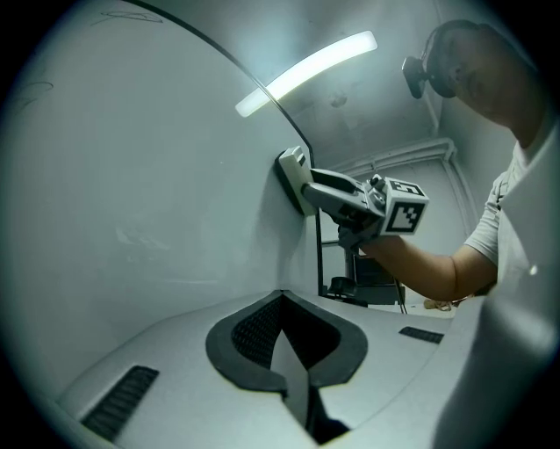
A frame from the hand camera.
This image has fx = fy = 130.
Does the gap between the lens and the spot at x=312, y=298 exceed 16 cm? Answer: no
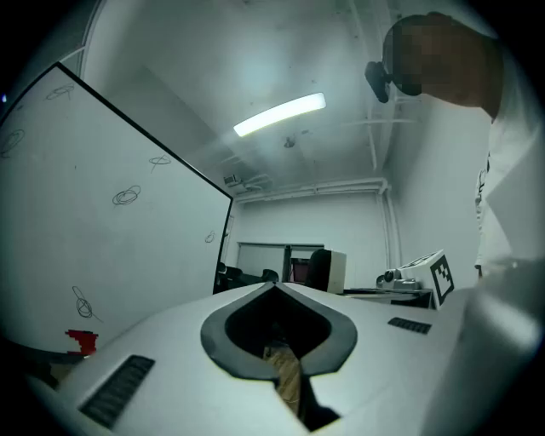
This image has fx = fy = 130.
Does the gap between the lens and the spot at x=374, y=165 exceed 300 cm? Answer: no
